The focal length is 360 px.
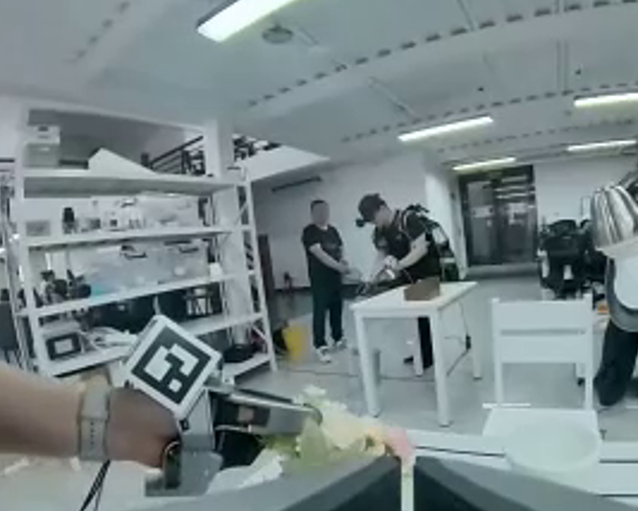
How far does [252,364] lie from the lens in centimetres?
341.0

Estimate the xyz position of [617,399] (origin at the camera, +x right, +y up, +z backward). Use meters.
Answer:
(1.756, -0.870, -1.575)

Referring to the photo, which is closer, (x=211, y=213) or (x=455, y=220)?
(x=211, y=213)

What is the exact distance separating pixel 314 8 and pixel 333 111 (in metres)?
1.890

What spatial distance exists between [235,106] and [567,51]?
140.62 inches

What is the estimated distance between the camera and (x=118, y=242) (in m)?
2.798

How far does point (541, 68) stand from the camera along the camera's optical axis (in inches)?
124.93

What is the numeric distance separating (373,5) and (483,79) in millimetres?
1849

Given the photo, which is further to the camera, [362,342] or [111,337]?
[111,337]

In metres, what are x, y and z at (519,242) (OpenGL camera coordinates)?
(2.743, 0.220, -4.463)

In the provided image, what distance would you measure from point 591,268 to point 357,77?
343.6 cm

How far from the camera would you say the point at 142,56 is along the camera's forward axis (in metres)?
2.751

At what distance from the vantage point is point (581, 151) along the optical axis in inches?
163.31

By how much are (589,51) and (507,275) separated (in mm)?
3077

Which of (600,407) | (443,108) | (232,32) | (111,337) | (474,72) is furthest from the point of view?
(443,108)

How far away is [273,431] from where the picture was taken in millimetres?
333

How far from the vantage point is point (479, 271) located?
15.444 ft

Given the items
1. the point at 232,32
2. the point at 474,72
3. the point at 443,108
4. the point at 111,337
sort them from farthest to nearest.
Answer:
1. the point at 443,108
2. the point at 474,72
3. the point at 111,337
4. the point at 232,32

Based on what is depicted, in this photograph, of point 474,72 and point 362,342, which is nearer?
point 362,342

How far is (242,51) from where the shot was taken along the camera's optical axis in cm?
295.6

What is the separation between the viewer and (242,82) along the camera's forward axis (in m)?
3.527

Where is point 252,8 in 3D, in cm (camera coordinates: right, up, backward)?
(-42.9, 138.3, -188.8)

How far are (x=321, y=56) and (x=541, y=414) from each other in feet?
10.802
